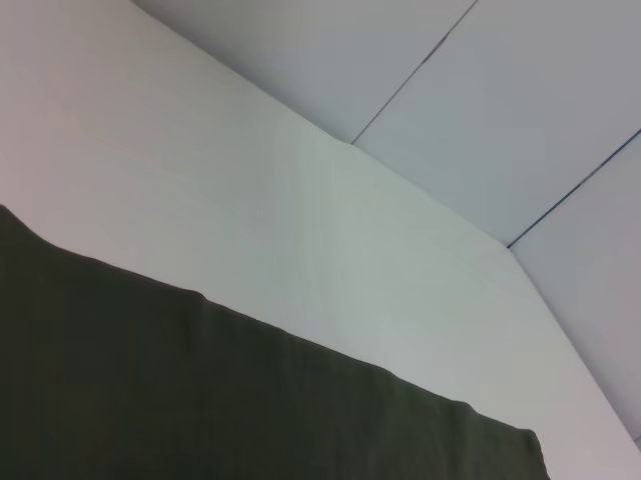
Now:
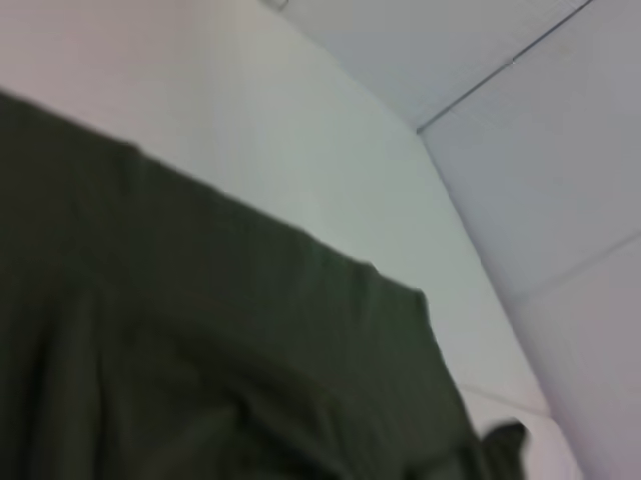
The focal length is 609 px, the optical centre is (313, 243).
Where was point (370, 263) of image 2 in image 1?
[463, 402]
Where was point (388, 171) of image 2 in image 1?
[477, 292]
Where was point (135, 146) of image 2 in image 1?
[199, 292]
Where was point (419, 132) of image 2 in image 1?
[508, 246]
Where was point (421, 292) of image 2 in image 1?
[529, 431]
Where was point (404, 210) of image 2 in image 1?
[499, 334]
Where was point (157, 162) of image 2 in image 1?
[221, 306]
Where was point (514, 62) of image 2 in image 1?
[605, 169]
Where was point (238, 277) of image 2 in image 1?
[308, 428]
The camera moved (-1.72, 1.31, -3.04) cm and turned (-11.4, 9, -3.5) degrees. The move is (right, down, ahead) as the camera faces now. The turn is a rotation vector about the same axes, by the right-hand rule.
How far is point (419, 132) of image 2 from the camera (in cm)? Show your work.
Same point in image 1: (508, 246)
Lens distortion: small
Corrected for the turn = (508, 246) rotated by (11.4, -9, 3.5) degrees = (412, 134)
Shift in x = 412 - 419 = -7 px, too small to triangulate
Depth by eye ≈ 111.6 cm
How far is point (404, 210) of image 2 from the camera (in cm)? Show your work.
Same point in image 1: (499, 334)
Lens distortion: small
Corrected for the turn = (499, 334) rotated by (11.4, -9, 3.5) degrees = (395, 219)
Shift in x = 395 - 404 = -9 px, too small to triangulate
Depth by eye ≈ 79.3 cm
